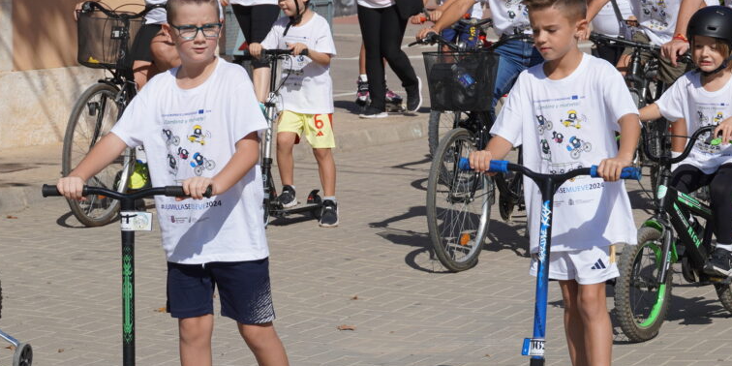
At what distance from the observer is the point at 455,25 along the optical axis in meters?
14.4

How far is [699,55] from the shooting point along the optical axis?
7627 millimetres

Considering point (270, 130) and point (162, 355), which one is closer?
point (162, 355)

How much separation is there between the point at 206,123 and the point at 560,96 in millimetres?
1301

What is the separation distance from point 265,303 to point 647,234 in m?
2.32

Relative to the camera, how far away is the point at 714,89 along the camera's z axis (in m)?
7.71

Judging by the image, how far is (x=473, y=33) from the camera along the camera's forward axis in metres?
12.9

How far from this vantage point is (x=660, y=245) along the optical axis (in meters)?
7.25

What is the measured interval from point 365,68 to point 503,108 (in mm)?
9779

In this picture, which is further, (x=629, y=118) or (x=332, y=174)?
(x=332, y=174)

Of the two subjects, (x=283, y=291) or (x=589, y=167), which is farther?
(x=283, y=291)

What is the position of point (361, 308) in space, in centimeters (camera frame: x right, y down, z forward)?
(-2, 63, 816)

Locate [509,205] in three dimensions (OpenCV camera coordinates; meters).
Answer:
(0.88, 0.14, 9.94)

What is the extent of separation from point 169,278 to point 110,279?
3.37m

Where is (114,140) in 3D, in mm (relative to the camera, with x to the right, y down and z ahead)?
(-828, -139, 5355)

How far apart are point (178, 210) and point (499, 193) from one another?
4572mm

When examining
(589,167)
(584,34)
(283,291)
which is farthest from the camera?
(283,291)

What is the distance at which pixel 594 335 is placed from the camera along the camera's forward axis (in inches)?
225

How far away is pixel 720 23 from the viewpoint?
24.9ft

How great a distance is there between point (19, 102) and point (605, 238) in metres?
8.43

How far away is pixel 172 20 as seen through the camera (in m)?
5.41

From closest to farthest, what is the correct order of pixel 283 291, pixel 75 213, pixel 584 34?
pixel 584 34 → pixel 283 291 → pixel 75 213

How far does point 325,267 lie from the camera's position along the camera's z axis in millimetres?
9152
